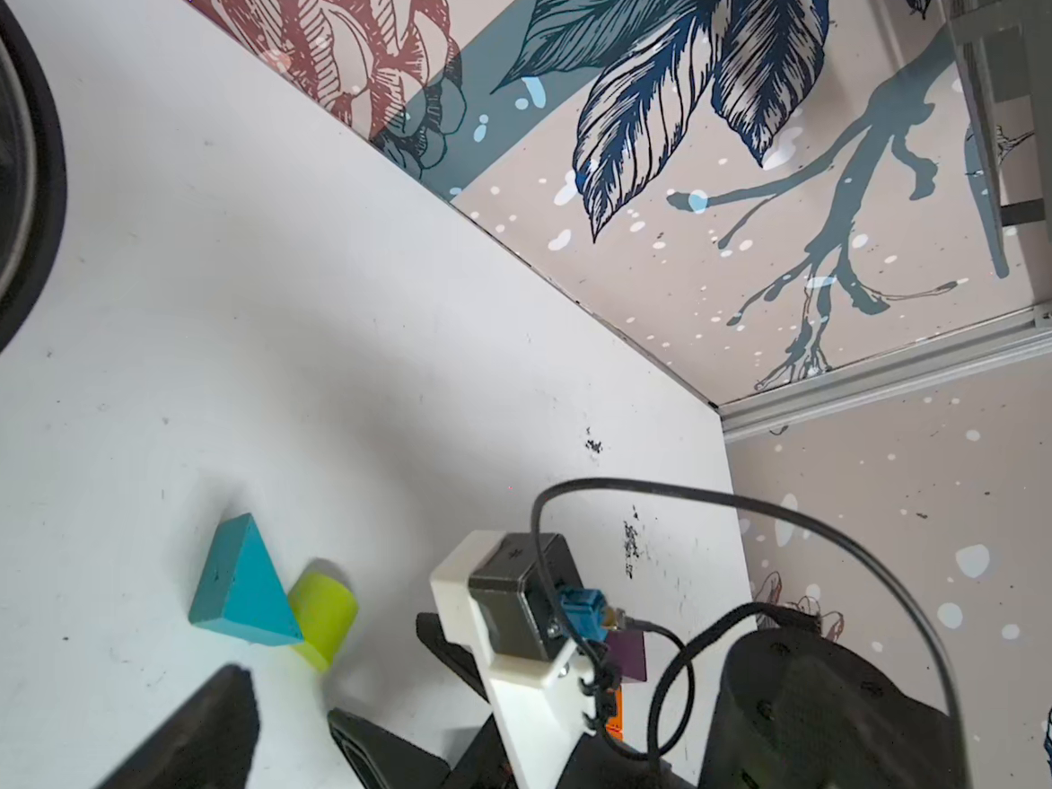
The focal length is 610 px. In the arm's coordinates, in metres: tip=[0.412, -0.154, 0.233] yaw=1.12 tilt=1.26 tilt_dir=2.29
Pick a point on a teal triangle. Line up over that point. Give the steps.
Teal triangle: pixel (241, 607)
Where the gripper would land: (27, 742)
Error right in the image ≈ 0.048 m
Error up in the image ≈ 0.045 m
Image right, in the arm's axes = (cos(yaw), sin(yaw)) = (cos(1.12), sin(1.12)) = (0.436, 0.900)
Image up, in the arm's axes = (-sin(yaw), cos(yaw)) = (-0.900, 0.436)
Move = error right · image right + error up · image up = 0.048 · (0.436, 0.900) + 0.045 · (-0.900, 0.436) = (-0.020, 0.063) m
New position = tip + move = (0.412, -0.154) + (-0.020, 0.063) = (0.392, -0.091) m
Distance to move = √((-0.020)² + 0.063²) = 0.066 m
Lined up already (within 0.02 m)? 0.066 ≥ 0.02, so no
